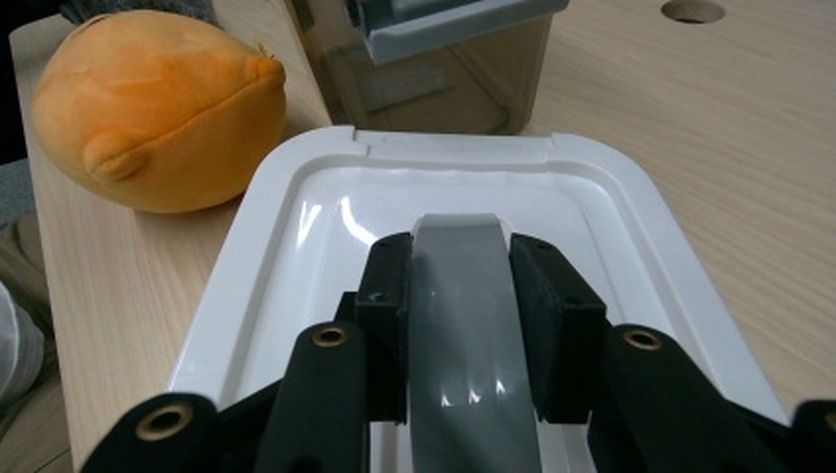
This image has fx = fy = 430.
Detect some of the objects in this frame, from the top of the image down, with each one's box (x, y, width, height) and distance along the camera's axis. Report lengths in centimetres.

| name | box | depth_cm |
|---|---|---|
| clear plastic container | [286, 0, 282, 134] | 21.8 |
| orange plush toy | [32, 10, 254, 203] | 20.2 |

